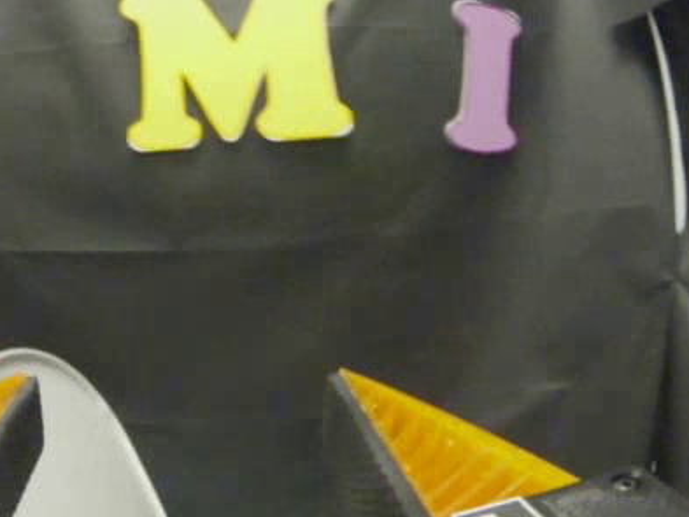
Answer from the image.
> which one is more distant the surface at (x=239, y=430) or the surface at (x=265, y=21)
Reply in plain English.
The surface at (x=239, y=430) is farther.
> Distance of the surface at (x=269, y=463) from the lens (cm)? Reply in plain English.
Roughly 106.2 cm from the viewpoint.
> How far into the scene is the surface at (x=318, y=446), counting from the camera (cm)? Reply in plain English.
Roughly 106.9 cm from the viewpoint.
> Quick one: depth of the surface at (x=397, y=281) (cm)? Reply in plain English.
It's 102.2 cm away.
> Camera-to-surface at (x=444, y=267) range (cm)? Reply in plain English.
Somewhere near 102.9 cm.
> Estimate depth: the surface at (x=263, y=130). Report lengths in cm. Reply in plain English.
93.2 cm from the camera.
